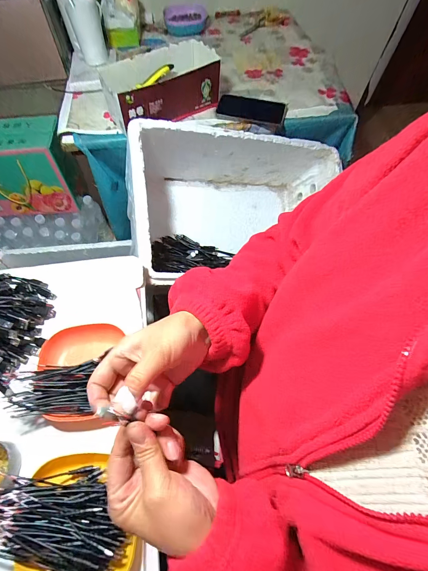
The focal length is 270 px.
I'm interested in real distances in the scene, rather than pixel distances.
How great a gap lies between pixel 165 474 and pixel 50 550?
215 millimetres

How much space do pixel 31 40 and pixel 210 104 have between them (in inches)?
19.07

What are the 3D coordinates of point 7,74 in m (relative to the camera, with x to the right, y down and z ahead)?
(-0.583, -0.582, 0.750)

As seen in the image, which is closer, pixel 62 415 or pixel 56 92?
pixel 62 415

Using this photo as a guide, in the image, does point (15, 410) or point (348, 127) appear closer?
point (15, 410)

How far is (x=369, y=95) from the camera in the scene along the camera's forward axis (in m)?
1.616

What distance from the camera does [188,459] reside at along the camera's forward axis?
0.252 m

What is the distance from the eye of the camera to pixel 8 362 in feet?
1.256

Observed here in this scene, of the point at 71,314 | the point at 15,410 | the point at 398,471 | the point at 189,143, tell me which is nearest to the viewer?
the point at 398,471

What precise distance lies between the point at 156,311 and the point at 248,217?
1.310ft

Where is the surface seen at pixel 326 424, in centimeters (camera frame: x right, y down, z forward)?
(8.5, 10.8, 21.5)

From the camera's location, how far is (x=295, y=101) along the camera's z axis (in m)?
0.738

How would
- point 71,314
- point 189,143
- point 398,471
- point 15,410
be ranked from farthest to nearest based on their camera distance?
point 189,143, point 71,314, point 15,410, point 398,471

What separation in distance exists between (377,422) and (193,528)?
0.496ft

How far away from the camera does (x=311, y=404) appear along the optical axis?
234mm

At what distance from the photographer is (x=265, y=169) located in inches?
30.91

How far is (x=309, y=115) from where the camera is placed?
0.720 meters

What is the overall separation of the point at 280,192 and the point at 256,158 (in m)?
0.195

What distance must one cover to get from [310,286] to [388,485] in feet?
0.505

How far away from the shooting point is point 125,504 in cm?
20.0

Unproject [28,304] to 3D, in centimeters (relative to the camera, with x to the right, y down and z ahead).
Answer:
(-31.0, 3.4, 42.2)

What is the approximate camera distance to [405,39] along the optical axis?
1.435m

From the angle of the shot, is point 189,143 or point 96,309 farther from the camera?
point 189,143
